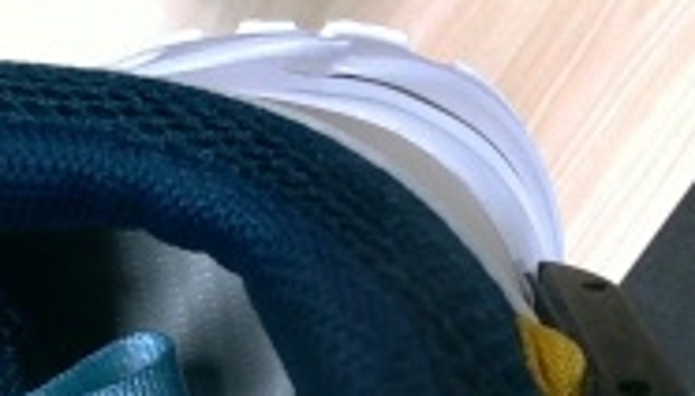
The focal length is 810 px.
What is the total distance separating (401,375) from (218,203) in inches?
0.93

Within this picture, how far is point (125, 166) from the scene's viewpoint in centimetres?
7.8

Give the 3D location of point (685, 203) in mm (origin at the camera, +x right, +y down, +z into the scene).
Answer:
(207, 3, 486)

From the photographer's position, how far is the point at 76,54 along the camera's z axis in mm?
371

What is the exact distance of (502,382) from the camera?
7.2cm

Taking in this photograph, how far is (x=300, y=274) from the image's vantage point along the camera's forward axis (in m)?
0.075

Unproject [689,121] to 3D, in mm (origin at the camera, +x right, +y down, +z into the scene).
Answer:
(165, -37, 386)

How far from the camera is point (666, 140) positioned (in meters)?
0.387

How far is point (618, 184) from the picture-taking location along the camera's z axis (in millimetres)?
389

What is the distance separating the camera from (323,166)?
0.081m

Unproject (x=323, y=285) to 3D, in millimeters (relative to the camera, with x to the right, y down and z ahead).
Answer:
(-2, 8, 74)

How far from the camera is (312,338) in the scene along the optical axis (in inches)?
2.90

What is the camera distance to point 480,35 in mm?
377
